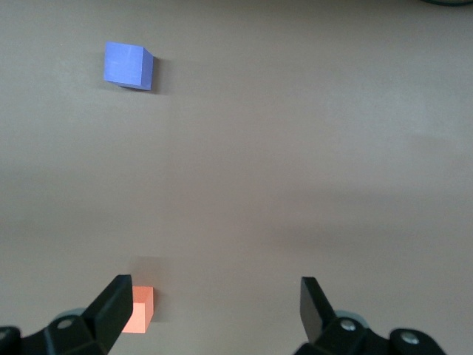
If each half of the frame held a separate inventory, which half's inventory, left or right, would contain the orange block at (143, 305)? Left
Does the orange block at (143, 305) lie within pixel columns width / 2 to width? No
